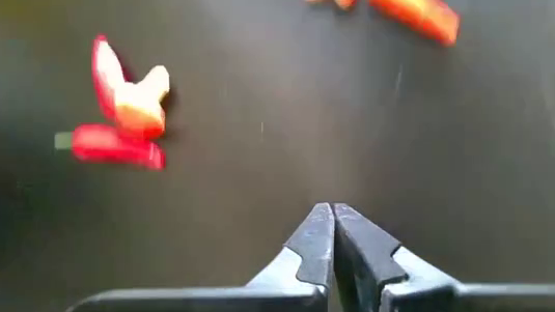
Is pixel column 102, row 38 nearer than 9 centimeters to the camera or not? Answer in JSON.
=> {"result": false}
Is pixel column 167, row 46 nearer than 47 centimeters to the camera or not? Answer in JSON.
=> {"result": true}
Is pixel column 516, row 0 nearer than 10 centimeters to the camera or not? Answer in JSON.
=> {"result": false}
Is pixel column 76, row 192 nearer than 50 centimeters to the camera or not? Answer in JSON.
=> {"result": true}
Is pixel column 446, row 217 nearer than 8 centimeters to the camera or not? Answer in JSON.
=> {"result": false}
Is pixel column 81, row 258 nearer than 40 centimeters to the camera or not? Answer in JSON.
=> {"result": true}
